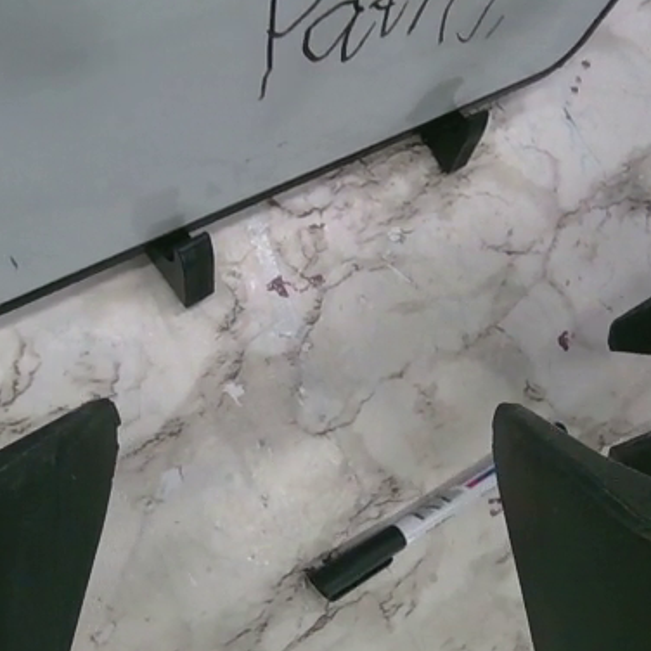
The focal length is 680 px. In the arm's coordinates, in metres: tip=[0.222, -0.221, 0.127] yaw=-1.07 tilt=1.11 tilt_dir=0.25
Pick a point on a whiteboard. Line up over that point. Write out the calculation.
Whiteboard: at (61, 85)
Where the gripper would land: (181, 432)
Gap right in the image ≈ -0.054 m
Gap up in the image ≈ 0.073 m
Image right, in the arm's axes = (cos(yaw), sin(yaw)) = (cos(-1.07), sin(-1.07)) = (0.480, -0.877)
Image up, in the arm's axes = (-sin(yaw), cos(yaw)) = (0.877, 0.480)
Move = gap right * image right + gap up * image up = -0.054 * (0.480, -0.877) + 0.073 * (0.877, 0.480) = (0.038, 0.082) m
Goal = tip + move = (0.222, -0.221) + (0.038, 0.082) = (0.260, -0.139) m
Distance to move = sqrt(0.038^2 + 0.082^2) = 0.090 m
Lined up already (within 0.02 m)? 0.090 >= 0.02, so no
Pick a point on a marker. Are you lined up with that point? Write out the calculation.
Marker: at (369, 556)
Where the gripper would land: (181, 432)
Gap right in the image ≈ 0.076 m
Gap up in the image ≈ -0.048 m
Image right, in the arm's axes = (cos(yaw), sin(yaw)) = (cos(-1.07), sin(-1.07)) = (0.480, -0.877)
Image up, in the arm's axes = (-sin(yaw), cos(yaw)) = (0.877, 0.480)
Move = gap right * image right + gap up * image up = 0.076 * (0.480, -0.877) + (-0.048) * (0.877, 0.480) = (-0.006, -0.090) m
Goal = tip + move = (0.222, -0.221) + (-0.006, -0.090) = (0.216, -0.311) m
Distance to move = sqrt((-0.006)^2 + (-0.090)^2) = 0.090 m
Lined up (within 0.02 m)? 0.090 >= 0.02, so no
